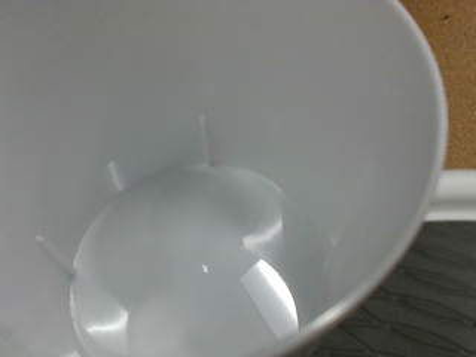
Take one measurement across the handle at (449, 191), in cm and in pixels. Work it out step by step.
Actual size ≈ 1.8 cm
Edges: (449, 170), (449, 220)
Size in the image = 220 − 170 = 50 px
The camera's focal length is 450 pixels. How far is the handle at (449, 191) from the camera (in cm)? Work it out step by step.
Distance from the camera = focal length × actual size ÷ size in the image = 450 × 1.8 ÷ 50 = 16.2 cm
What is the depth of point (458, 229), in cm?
16.5
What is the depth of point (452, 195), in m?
0.165
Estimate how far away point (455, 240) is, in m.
0.163
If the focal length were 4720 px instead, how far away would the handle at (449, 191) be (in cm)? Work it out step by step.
Distance from the camera = focal length × actual size ÷ size in the image = 4720 × 1.8 ÷ 50 = 169.9 cm
